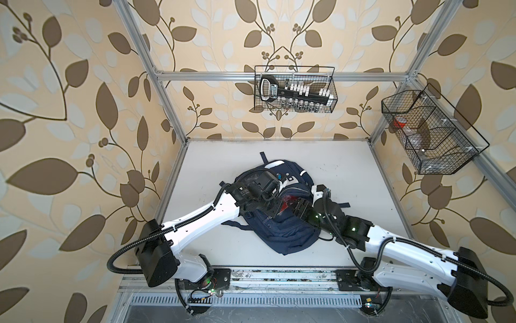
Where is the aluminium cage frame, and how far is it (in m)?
(502, 186), 0.545 m
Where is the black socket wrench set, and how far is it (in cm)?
(286, 93), 86.5 cm
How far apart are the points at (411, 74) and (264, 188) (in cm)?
88.6
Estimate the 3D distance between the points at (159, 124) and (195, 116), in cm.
19.5
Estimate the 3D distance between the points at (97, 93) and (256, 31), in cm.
62.0
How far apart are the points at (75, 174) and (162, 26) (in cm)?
64.0
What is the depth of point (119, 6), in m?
0.726
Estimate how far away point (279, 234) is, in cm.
77.0
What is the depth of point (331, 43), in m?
0.839
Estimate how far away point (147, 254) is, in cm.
44.4
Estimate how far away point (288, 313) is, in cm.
69.0
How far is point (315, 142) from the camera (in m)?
1.227
